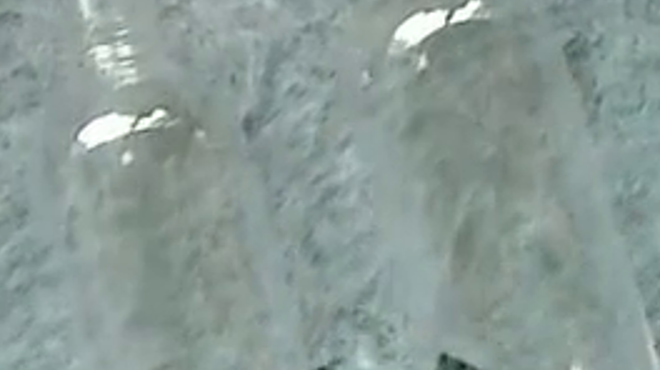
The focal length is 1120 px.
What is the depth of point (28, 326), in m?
0.25
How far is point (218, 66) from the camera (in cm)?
24.3
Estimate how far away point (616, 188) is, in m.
0.23
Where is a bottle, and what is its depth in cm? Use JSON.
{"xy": [513, 273], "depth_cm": 21.0}
